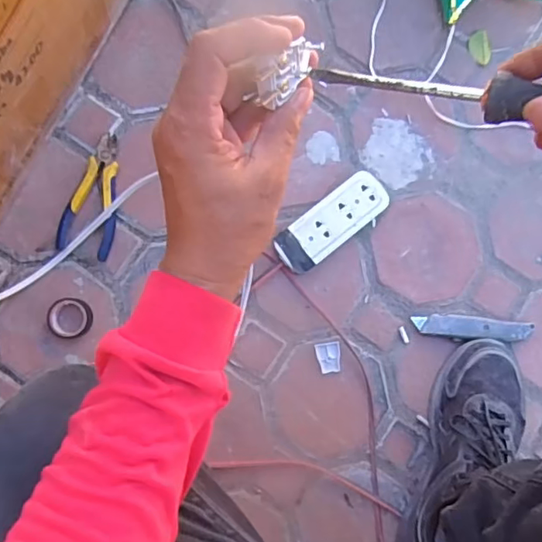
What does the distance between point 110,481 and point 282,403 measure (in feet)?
1.39

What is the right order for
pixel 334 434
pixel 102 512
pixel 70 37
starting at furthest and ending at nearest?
pixel 334 434
pixel 70 37
pixel 102 512

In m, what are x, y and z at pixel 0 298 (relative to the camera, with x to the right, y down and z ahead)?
(-0.333, 0.034, 0.673)

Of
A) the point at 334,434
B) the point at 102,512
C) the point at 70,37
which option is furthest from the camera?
the point at 334,434

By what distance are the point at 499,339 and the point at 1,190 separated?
63.7 centimetres

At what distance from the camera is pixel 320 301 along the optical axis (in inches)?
27.42

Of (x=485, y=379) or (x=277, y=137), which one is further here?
(x=485, y=379)

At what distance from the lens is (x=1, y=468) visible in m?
0.37

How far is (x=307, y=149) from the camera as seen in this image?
719 millimetres

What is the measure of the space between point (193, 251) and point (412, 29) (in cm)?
60.5

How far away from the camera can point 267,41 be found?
0.27 m

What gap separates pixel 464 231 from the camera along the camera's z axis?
0.73m

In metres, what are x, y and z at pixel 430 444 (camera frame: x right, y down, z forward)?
(0.204, 0.223, 0.695)

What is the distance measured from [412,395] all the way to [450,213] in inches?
9.71

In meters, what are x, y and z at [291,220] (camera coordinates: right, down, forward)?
(0.027, -0.066, 0.706)

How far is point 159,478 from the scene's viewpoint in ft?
0.97

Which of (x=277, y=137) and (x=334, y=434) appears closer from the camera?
(x=277, y=137)

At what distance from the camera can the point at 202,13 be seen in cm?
71.7

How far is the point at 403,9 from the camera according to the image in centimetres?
74.5

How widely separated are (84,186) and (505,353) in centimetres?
56.3

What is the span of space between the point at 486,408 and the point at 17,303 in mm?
583

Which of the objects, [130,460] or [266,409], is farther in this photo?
[266,409]

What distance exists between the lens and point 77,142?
2.316 feet
